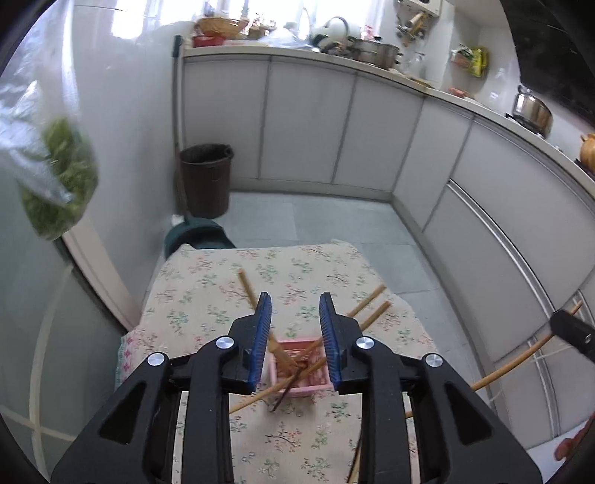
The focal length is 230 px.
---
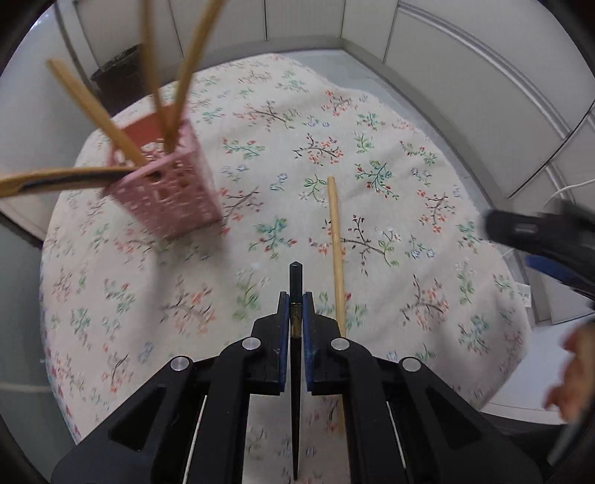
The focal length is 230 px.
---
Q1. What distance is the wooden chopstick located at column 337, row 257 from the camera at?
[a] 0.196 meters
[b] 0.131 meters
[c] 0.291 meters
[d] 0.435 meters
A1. a

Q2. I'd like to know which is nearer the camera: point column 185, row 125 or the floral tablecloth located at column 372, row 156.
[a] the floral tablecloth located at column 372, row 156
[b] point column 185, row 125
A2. b

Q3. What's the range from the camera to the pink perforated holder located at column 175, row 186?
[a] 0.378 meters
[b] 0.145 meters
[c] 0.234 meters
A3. b

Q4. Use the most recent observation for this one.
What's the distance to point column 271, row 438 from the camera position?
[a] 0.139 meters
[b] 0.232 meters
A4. a

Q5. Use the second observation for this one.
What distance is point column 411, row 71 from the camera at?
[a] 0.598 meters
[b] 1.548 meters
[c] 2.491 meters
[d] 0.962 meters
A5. a

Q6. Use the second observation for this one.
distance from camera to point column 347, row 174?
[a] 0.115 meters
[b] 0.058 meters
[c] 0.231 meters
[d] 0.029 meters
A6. c

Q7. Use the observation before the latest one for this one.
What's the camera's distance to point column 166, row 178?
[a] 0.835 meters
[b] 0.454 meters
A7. a

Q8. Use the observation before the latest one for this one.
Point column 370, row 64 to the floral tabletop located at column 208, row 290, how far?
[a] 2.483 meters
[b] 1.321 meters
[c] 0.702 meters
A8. b

